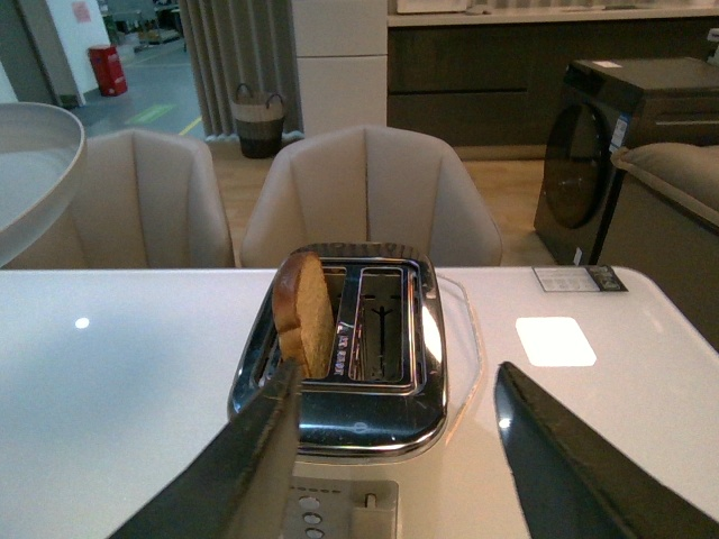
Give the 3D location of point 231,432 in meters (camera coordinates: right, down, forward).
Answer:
(-0.021, 0.027, 0.075)

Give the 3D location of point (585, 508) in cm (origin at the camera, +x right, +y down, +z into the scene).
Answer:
(3.4, 3.5, 6.7)

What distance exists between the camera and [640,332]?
0.631 m

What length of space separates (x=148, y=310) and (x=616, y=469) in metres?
0.728

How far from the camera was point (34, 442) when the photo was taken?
49.6 cm

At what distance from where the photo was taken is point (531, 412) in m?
0.081

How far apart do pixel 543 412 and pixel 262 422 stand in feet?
0.165

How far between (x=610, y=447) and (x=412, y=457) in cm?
21.6

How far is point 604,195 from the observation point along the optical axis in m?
1.720

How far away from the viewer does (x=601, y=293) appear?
0.708 m

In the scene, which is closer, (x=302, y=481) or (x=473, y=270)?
(x=302, y=481)

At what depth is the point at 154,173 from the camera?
3.076 feet

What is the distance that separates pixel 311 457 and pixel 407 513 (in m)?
0.087

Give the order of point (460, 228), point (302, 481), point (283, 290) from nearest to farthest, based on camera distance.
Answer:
point (302, 481) → point (283, 290) → point (460, 228)

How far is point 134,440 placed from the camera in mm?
498

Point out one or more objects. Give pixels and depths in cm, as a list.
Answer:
- toaster [371,421]: 27.6 cm

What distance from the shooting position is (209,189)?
0.897m

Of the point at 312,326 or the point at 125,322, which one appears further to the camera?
the point at 125,322
